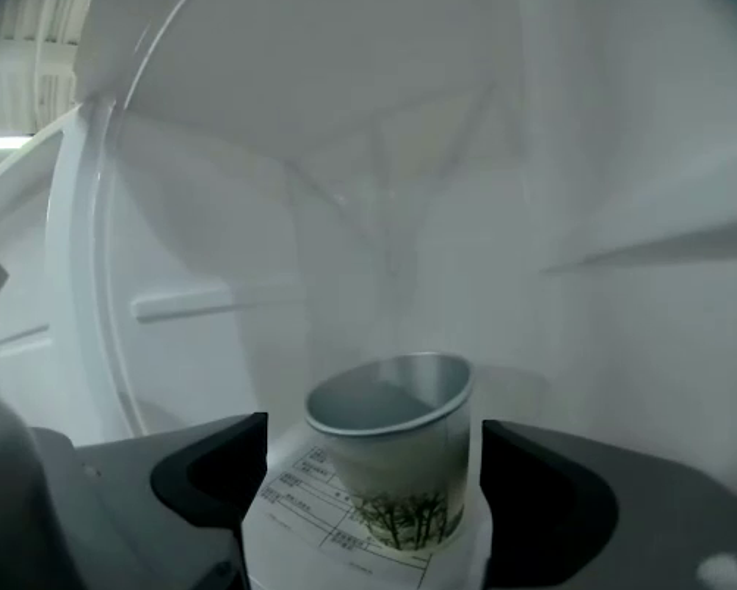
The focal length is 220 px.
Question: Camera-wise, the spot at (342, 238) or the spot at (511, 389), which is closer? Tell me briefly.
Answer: the spot at (511, 389)

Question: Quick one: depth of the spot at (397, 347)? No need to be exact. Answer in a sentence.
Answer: The camera is 184 mm from the spot at (397, 347).

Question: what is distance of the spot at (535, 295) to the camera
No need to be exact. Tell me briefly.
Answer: Somewhere near 133 mm.

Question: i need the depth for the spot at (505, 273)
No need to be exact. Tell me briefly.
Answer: 142 mm or so.

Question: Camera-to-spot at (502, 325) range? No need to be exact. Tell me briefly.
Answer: Maybe 145 mm.

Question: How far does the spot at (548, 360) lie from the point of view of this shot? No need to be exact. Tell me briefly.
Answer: Roughly 131 mm from the viewpoint.

